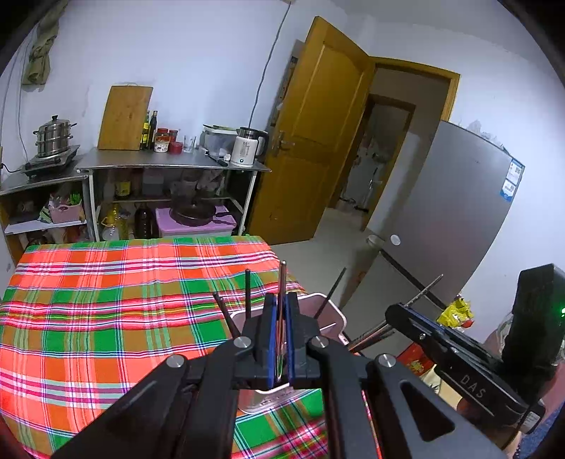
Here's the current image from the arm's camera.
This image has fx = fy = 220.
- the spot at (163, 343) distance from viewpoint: 0.289 meters.
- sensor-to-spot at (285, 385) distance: 0.202 meters.
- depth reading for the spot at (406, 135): 2.210 meters.
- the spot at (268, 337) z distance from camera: 0.082 meters.
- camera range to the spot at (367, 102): 2.567 meters.
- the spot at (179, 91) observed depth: 1.084 meters.
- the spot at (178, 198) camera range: 1.350 meters.
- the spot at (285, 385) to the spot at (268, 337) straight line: 0.169 meters.
